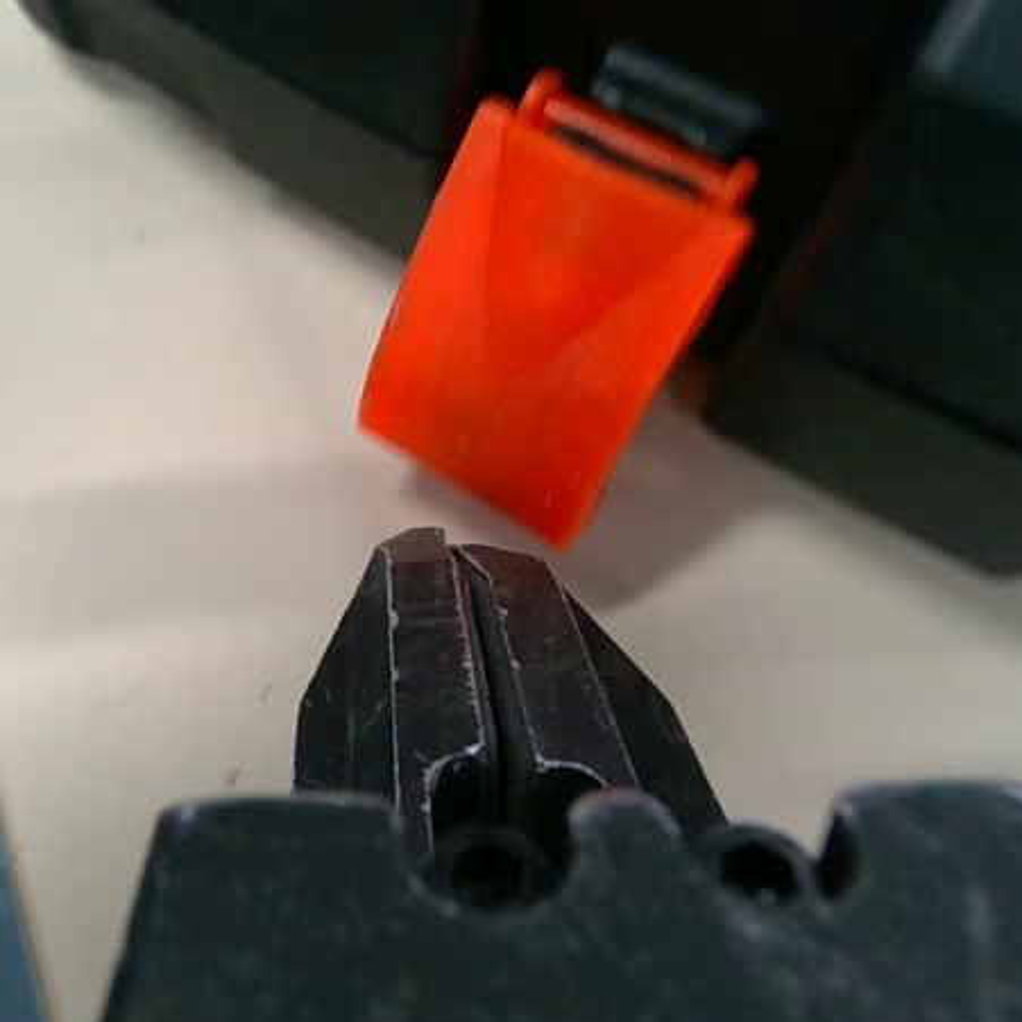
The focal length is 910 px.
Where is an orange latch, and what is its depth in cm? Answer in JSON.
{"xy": [583, 243], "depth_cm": 8.9}
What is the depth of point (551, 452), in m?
0.09
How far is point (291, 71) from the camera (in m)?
0.11
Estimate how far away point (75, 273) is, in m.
0.13
